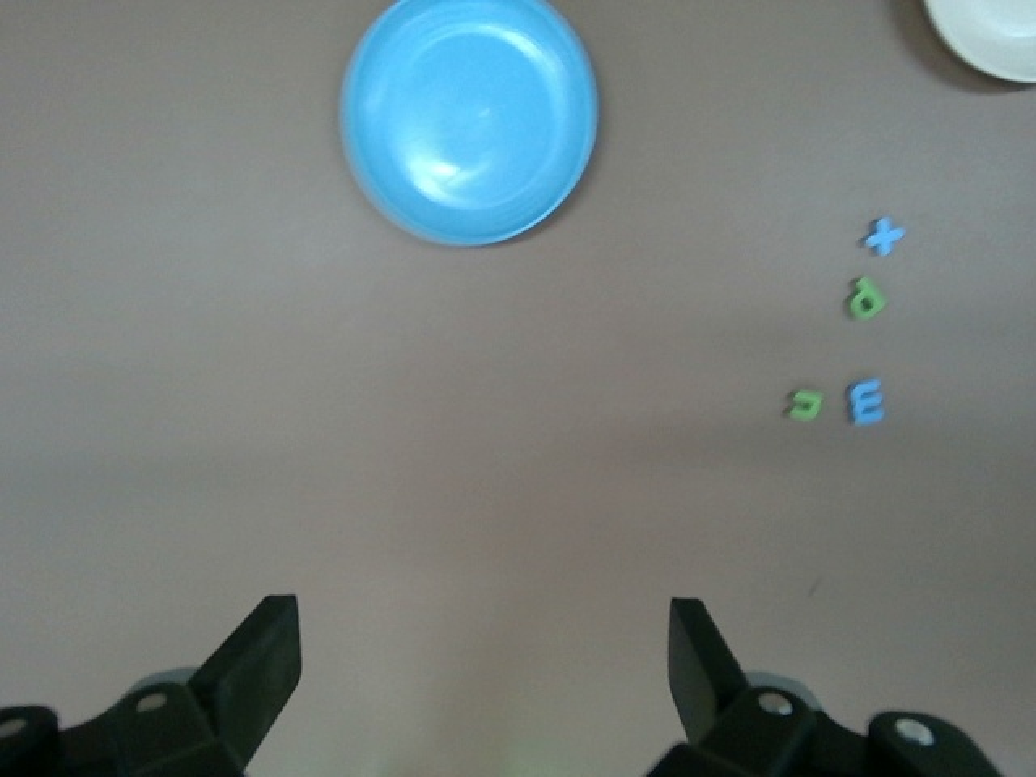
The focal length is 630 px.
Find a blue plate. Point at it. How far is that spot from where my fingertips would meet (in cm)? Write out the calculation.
Where the fingertips would meet: pixel (483, 632), depth ≈ 16.4 cm
Blue plate: pixel (470, 118), depth ≈ 51.5 cm
Forward = object depth − fingertip depth = 51.5 − 16.4 = 35.1 cm
Right of the fingertips ≈ -3.3 cm
Down from the fingertips ≈ -29.0 cm
Straight-line distance = √(forward² + right² + down²) = √(35.1² + (-3.3)² + (-29.0)²) = 45.6 cm
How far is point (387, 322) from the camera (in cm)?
55.5
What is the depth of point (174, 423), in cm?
58.0
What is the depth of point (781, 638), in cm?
60.3
